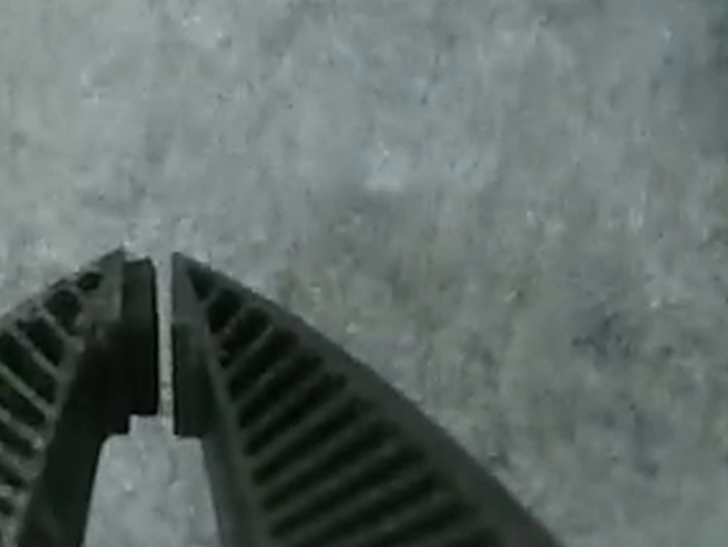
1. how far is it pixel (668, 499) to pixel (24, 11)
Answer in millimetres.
104 millimetres
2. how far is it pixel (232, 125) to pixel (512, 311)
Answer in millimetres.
43 millimetres
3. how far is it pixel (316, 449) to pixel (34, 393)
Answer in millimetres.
28 millimetres
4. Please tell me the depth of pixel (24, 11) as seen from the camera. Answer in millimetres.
148 millimetres
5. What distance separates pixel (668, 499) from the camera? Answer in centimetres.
15.5 centimetres
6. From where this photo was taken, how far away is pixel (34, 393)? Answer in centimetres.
10.9 centimetres
